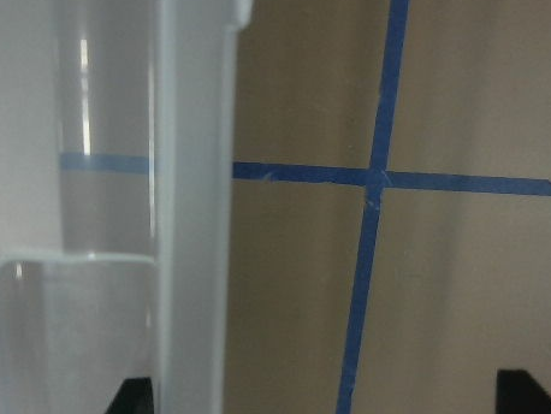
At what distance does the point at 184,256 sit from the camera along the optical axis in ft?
1.074

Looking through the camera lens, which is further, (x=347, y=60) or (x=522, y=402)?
(x=347, y=60)

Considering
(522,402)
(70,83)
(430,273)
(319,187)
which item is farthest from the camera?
(430,273)

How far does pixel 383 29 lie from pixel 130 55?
132 mm

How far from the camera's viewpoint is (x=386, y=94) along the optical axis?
301mm

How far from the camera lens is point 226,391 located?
36.2cm

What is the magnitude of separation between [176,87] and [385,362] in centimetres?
21.4

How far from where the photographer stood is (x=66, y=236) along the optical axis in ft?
1.048

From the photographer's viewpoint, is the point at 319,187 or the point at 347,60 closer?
the point at 347,60

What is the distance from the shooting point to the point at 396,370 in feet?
1.190

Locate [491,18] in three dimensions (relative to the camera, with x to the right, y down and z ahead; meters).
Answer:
(0.114, -0.099, 0.289)

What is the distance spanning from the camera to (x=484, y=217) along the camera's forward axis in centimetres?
32.9

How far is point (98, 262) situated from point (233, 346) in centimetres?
9.7

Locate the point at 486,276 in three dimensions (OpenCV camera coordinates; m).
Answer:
(0.129, 0.042, 0.342)

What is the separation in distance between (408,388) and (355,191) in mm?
141

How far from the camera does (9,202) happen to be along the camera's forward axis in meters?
0.311

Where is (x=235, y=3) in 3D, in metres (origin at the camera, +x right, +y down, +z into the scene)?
(-0.020, -0.104, 0.280)

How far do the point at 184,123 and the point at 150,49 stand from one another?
1.63 inches

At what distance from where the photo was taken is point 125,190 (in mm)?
312

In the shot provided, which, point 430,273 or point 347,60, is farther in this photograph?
point 430,273

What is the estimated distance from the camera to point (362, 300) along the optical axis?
1.128ft

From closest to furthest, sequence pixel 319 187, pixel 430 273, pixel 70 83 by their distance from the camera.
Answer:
pixel 70 83 → pixel 319 187 → pixel 430 273

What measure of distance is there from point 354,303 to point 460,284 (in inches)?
2.59
